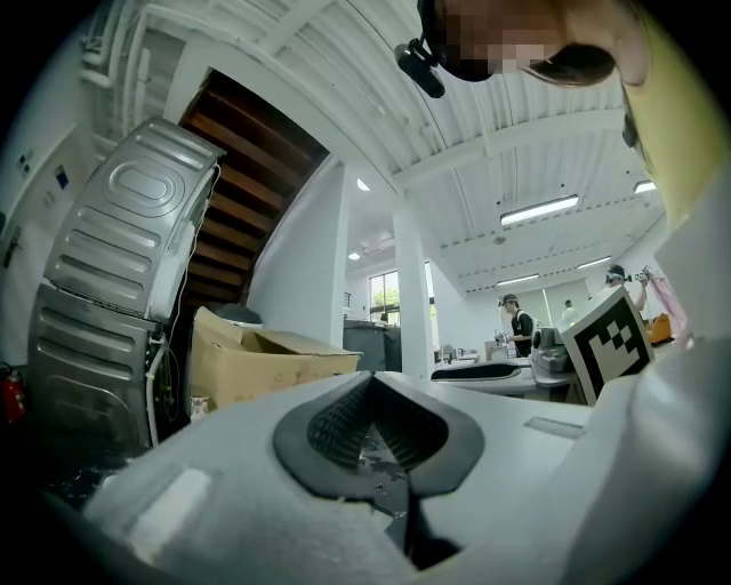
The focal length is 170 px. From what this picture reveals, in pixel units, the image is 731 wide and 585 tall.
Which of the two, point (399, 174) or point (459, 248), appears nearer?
point (399, 174)

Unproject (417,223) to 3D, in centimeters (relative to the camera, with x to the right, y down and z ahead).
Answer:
(61.3, -80.8, 197.1)

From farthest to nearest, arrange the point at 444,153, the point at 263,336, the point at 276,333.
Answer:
the point at 444,153
the point at 276,333
the point at 263,336

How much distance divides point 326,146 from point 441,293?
18.941 ft

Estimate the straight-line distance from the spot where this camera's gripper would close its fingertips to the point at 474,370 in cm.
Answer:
12.4

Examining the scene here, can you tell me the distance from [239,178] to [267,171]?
270mm

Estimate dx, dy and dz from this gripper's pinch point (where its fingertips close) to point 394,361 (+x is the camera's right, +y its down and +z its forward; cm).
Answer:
(25.9, 64.0, 147.0)

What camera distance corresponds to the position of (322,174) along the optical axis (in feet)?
5.370

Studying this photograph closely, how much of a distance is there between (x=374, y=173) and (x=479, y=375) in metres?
1.778

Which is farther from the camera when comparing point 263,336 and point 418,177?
point 418,177

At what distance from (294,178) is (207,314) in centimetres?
142.8

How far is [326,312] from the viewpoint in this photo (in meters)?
0.968

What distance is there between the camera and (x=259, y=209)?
152.1cm

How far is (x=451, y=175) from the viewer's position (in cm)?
166.6

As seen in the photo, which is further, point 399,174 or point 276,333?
point 399,174

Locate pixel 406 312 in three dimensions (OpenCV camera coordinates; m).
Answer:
(0.367, 0.213, 1.585)

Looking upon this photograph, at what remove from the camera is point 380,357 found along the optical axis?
4.532 feet

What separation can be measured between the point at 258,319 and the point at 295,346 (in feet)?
2.813

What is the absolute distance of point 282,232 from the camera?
6.091 ft

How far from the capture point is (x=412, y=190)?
76.60 inches

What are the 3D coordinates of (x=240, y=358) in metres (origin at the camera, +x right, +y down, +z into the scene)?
(-0.319, 0.173, 0.362)

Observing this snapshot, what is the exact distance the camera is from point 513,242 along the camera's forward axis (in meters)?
2.815

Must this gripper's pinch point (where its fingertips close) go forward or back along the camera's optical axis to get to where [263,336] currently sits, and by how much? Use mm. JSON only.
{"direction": "forward", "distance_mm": 644}

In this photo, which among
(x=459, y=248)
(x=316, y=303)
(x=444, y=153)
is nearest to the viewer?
(x=316, y=303)

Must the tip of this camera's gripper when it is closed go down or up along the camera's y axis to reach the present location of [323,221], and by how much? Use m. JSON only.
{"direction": "up", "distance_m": 0.597}

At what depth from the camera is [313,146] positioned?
52.89 inches

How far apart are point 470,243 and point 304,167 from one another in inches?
116.00
